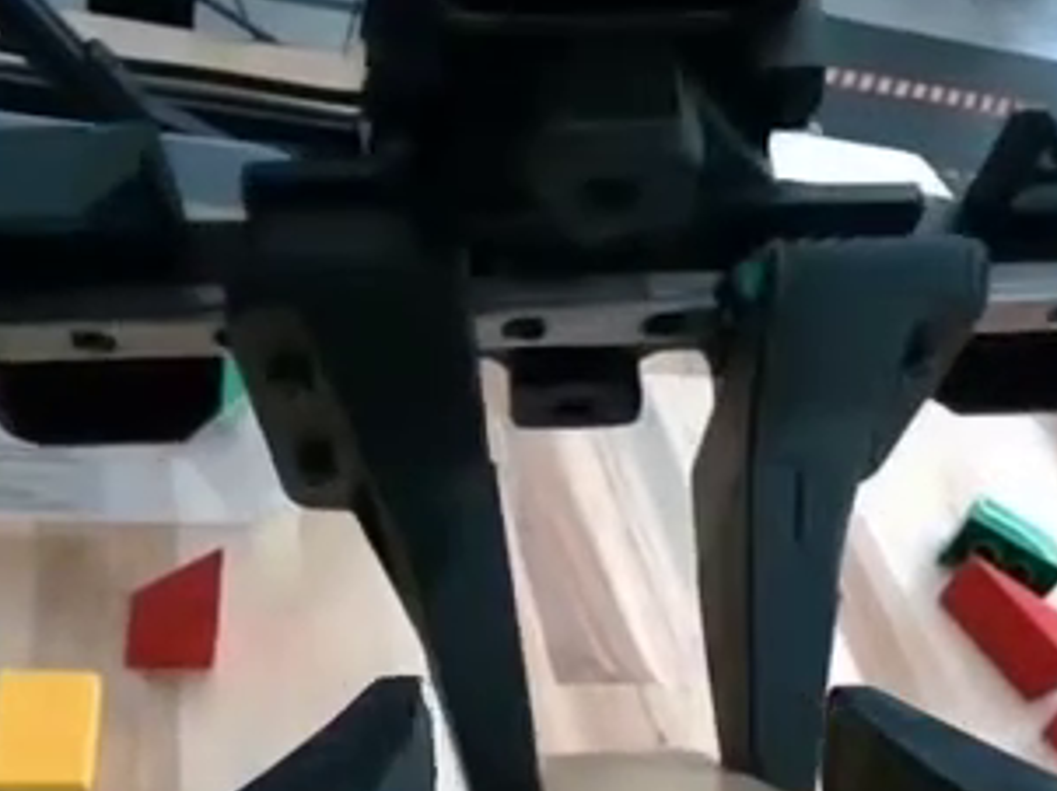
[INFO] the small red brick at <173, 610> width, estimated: 3.0 cm
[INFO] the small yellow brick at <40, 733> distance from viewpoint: 32.5 cm
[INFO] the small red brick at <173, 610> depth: 37.1 cm
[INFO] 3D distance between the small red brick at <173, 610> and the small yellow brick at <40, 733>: 6.1 cm
